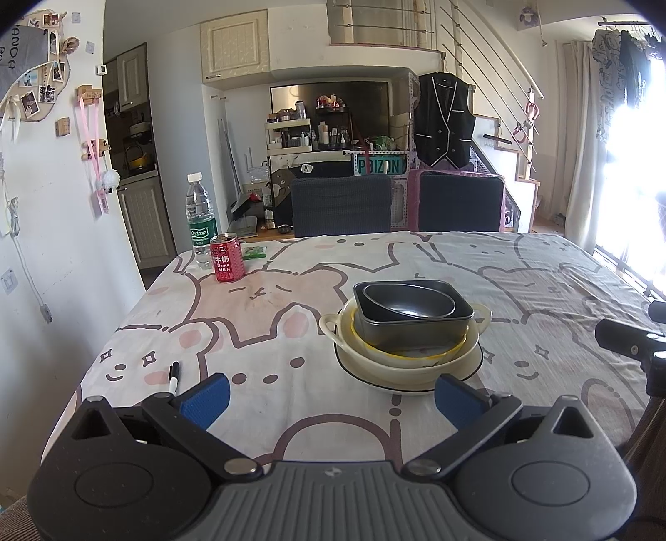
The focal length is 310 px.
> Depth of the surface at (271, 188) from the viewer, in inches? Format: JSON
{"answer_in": 89.2}
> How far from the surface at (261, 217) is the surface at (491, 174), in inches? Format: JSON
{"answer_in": 77.1}
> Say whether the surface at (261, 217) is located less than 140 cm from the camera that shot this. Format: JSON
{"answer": false}
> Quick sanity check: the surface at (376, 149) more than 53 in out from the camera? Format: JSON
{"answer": true}
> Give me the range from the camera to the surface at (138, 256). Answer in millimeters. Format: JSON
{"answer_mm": 2375}
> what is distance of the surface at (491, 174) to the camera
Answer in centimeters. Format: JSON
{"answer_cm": 211.3}
